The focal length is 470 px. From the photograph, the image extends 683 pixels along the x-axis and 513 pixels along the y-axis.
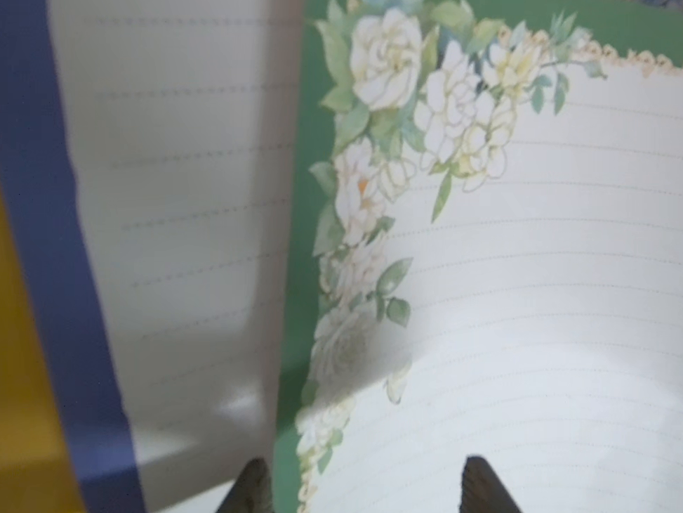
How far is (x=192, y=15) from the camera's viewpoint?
63mm

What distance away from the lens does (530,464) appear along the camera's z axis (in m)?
0.140

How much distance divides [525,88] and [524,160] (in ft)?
0.046

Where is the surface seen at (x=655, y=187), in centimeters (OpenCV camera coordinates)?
(7.2, -1.5, 10.4)

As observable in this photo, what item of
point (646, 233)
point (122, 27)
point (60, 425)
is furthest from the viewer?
point (646, 233)

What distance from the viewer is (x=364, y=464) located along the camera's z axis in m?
0.117

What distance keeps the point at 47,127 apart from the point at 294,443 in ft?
0.237

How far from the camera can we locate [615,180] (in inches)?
4.00

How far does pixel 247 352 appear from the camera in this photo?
0.090 m

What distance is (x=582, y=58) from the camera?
0.088 m

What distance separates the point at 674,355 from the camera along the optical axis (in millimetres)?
129

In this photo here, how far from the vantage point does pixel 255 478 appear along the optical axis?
91mm

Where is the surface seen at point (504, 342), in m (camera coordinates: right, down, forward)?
(0.041, 0.019, 0.117)

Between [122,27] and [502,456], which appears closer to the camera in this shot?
[122,27]

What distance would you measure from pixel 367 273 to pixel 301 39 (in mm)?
42

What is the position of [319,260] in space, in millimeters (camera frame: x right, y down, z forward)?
(-4, 0, 86)

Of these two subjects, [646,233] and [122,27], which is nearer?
[122,27]

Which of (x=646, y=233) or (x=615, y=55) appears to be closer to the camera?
(x=615, y=55)

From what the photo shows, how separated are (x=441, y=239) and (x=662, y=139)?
0.054m

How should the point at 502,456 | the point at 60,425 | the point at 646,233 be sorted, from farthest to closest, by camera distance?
the point at 502,456, the point at 646,233, the point at 60,425

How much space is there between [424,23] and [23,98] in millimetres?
58

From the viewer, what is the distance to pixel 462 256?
0.101m

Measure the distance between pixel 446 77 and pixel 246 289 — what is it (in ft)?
0.163
